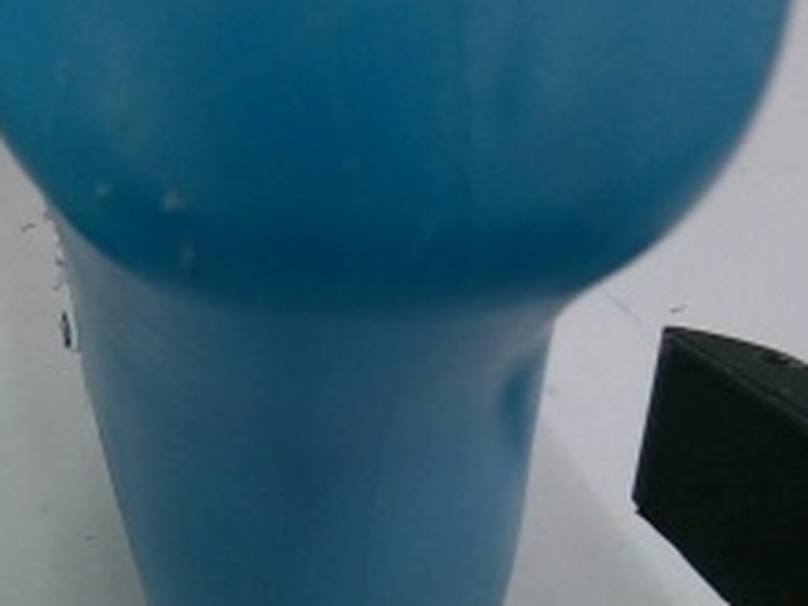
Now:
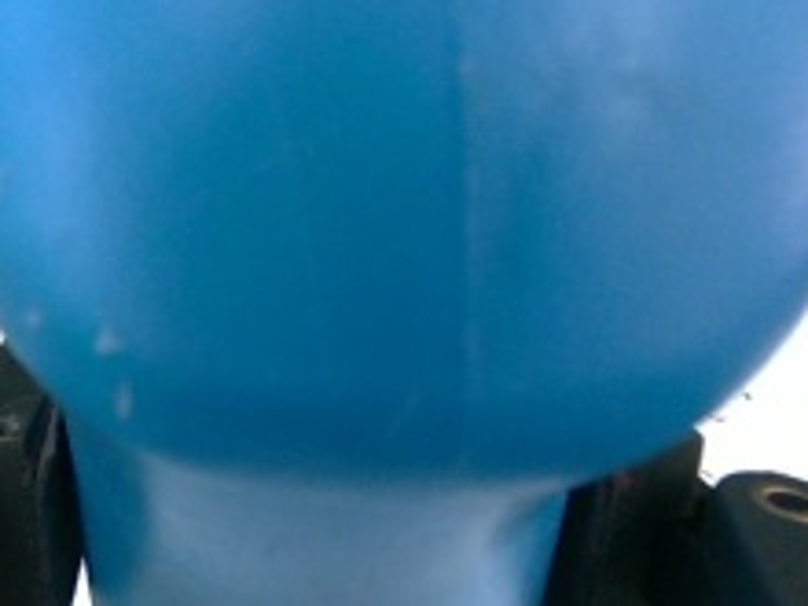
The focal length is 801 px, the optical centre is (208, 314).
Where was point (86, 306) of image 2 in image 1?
moved
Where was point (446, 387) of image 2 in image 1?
moved
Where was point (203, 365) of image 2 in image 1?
moved
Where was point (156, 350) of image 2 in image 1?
moved
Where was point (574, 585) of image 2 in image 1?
on the gripper
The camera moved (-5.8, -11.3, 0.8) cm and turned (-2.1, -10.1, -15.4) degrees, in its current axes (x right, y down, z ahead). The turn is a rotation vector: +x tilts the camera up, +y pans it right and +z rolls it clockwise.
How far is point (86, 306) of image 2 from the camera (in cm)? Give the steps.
Same point in image 1: it moved, so can't triangulate
Depth by eye ≈ 4.4 cm
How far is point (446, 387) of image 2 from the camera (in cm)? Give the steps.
Same point in image 1: it moved, so can't triangulate
Depth by eye ≈ 4.4 cm
